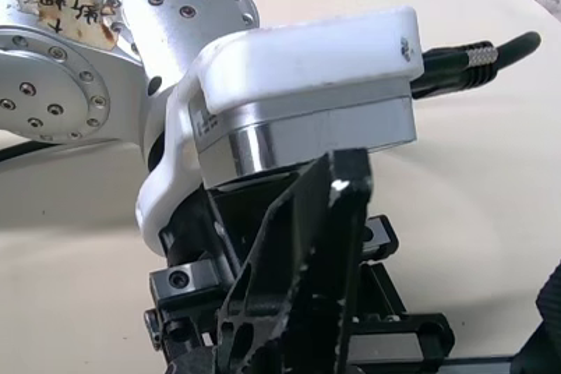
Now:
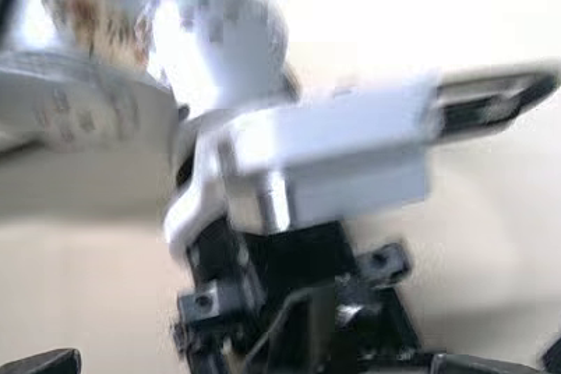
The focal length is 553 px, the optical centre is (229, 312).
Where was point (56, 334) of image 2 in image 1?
[12, 350]
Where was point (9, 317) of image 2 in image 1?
out of view
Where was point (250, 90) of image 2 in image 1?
hidden
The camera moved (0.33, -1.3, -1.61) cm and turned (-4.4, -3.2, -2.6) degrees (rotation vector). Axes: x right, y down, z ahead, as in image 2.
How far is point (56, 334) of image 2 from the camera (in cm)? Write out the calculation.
Same point in image 1: (12, 350)
Lens distortion: small
With the camera's turn undone = (12, 350) rotated by (4.4, 3.2, 2.6) degrees = (47, 298)
Parallax in y = 298 − 334 = -36 px
Pixels from centre = 298 − 312 = -14 px
Depth = (focal length × move down − pixels from centre × move ahead) ÷ parallax = (553 × (-1.3) − (-14) × (-1.61)) ÷ (-36) = (-718.9 − 22.54) ÷ (-36) = -741.44 ÷ (-36) = 20.6 cm
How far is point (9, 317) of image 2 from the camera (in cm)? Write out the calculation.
Same point in image 1: out of view, so can't triangulate
Depth by eye ≈ 22.0 cm
